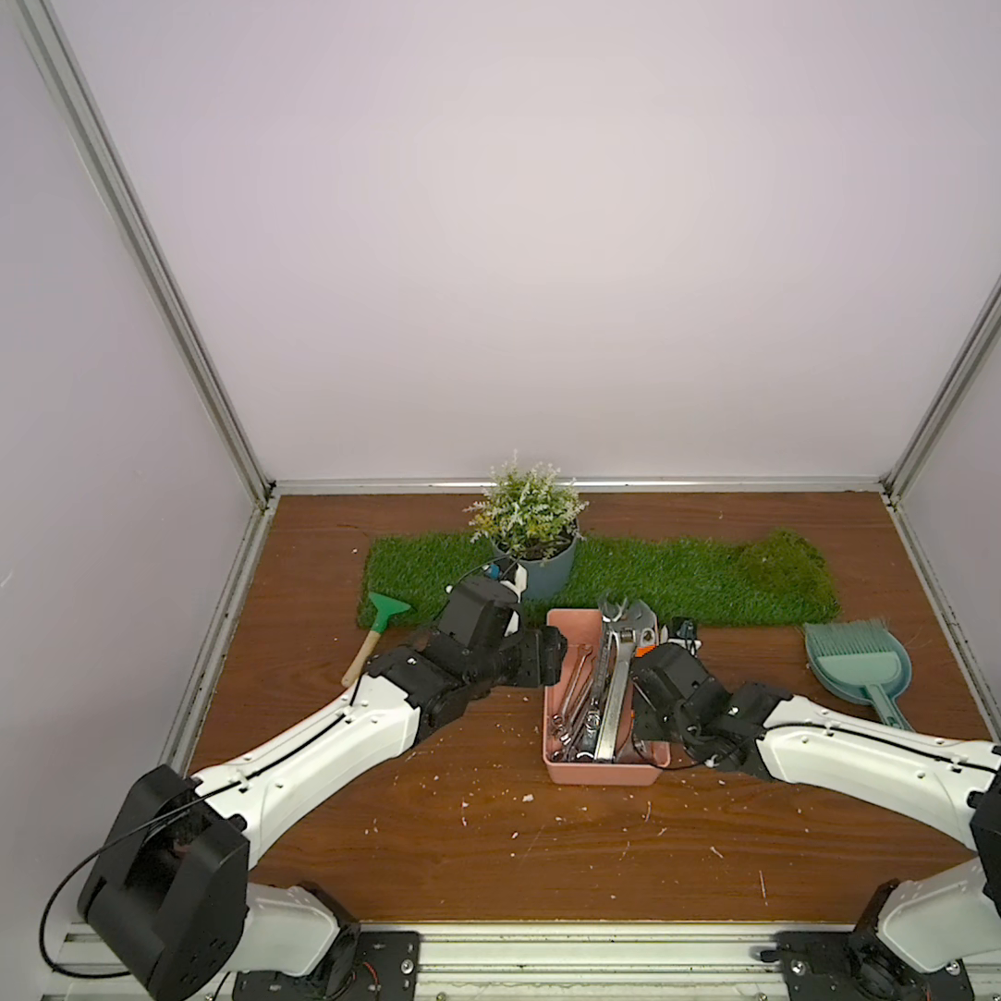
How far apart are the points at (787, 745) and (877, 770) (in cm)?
7.5
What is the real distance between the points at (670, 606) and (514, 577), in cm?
36.2
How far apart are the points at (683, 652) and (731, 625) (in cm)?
39.6
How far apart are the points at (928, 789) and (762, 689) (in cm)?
17.6
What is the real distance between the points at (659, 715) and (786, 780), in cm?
14.3
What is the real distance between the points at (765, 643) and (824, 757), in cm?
49.5
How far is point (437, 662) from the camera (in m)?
0.645
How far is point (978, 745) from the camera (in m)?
0.485
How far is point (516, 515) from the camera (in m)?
0.921
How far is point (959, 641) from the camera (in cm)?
107.7
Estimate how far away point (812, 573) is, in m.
1.049
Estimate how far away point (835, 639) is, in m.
1.009
